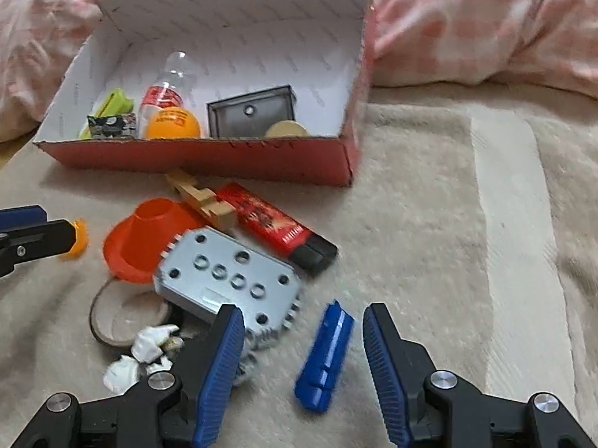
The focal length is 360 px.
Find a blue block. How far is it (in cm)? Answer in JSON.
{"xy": [325, 357], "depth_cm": 13.4}
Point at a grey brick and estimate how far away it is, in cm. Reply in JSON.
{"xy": [230, 279], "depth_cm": 15.7}
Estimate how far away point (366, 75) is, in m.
0.21
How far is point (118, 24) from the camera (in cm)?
30.2
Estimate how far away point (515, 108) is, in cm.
26.1
